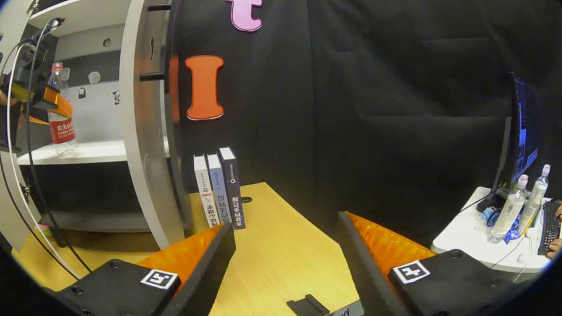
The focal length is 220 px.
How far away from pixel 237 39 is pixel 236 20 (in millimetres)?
128

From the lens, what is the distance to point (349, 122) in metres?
0.99

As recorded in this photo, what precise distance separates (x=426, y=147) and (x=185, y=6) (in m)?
1.31

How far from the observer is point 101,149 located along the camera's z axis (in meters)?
0.40

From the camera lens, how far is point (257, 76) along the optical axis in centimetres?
95.6

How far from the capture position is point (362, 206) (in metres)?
1.02

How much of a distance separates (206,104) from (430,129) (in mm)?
945

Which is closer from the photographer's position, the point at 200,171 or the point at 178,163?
the point at 178,163

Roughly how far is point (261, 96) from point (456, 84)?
0.87 metres

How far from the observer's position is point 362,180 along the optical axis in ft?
3.30

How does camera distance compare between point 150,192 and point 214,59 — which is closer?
point 150,192

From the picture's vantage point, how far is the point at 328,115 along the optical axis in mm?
1088

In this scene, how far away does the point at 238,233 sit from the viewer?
66.4 centimetres

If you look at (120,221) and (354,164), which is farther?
(354,164)

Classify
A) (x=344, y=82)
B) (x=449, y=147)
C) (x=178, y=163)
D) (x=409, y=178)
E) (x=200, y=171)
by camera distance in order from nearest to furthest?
(x=178, y=163), (x=200, y=171), (x=449, y=147), (x=409, y=178), (x=344, y=82)

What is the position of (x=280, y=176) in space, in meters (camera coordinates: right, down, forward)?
(-0.003, 0.115, 1.143)

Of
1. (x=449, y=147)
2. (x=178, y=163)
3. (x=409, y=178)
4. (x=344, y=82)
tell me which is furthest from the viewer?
(x=344, y=82)

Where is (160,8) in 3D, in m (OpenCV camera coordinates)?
(-0.140, -0.186, 0.156)

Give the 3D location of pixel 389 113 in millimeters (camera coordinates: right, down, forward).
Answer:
(468, -202, 816)

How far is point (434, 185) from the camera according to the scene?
71.3cm

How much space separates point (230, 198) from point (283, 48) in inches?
33.97

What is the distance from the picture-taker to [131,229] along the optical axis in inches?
17.18

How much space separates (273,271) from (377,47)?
1.03 meters
